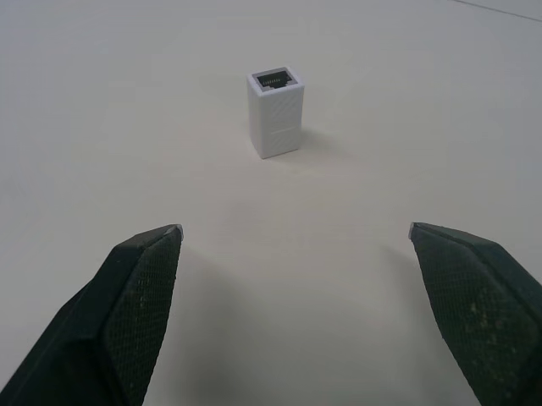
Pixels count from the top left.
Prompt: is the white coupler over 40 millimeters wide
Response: No

